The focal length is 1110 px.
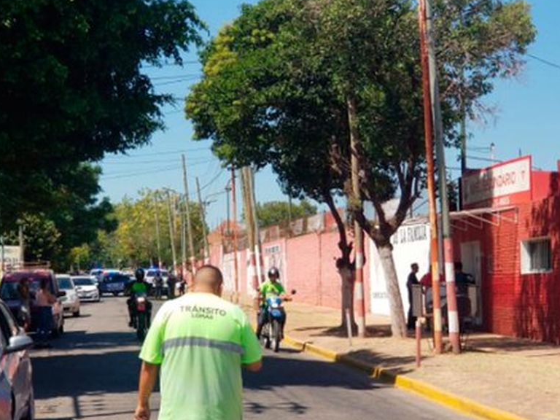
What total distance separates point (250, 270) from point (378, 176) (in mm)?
21798

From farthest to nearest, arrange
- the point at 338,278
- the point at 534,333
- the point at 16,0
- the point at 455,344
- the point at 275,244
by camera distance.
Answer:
the point at 275,244, the point at 338,278, the point at 534,333, the point at 455,344, the point at 16,0

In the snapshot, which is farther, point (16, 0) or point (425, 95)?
point (425, 95)

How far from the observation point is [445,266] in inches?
791

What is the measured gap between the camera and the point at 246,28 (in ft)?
89.0

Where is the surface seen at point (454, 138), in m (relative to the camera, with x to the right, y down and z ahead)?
(3.77, -1.53, 23.97)

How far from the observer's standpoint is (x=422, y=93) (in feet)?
73.4

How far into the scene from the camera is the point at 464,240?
1098 inches

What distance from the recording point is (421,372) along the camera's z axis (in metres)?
17.6

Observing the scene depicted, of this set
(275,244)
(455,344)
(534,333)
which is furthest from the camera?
(275,244)

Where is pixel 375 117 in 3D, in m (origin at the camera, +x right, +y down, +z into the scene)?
(1.96, -1.90, 22.87)

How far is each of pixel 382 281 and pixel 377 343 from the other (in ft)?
44.4

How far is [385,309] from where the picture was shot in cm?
3636

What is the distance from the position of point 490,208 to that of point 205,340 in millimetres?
19841

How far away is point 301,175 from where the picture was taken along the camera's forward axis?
90.0 feet

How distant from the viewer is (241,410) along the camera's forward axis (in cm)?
621

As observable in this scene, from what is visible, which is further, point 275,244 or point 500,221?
point 275,244

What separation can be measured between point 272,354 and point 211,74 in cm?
832

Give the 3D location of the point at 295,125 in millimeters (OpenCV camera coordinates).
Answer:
(363, -1967, 25658)

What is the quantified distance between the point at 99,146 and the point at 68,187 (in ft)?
103

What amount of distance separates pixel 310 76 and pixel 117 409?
12.4 m

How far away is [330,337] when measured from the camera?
26765 mm

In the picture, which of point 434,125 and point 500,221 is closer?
point 434,125
